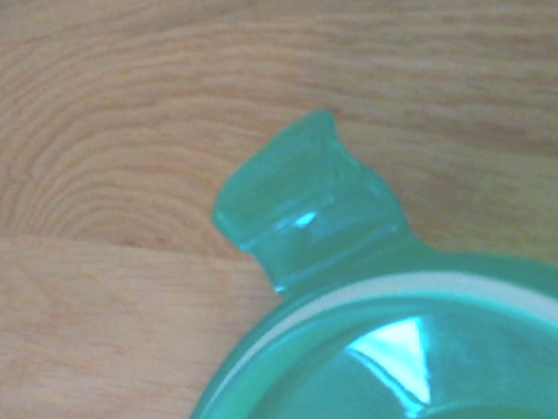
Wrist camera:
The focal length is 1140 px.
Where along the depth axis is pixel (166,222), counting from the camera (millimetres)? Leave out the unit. 251
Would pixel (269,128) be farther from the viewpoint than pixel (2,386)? no
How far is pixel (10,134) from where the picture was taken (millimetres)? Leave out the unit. 303
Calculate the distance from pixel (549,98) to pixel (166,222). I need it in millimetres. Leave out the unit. 100
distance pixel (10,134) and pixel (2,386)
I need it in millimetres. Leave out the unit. 66
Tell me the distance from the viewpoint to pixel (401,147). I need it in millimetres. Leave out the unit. 203
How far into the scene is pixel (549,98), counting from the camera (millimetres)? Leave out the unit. 181
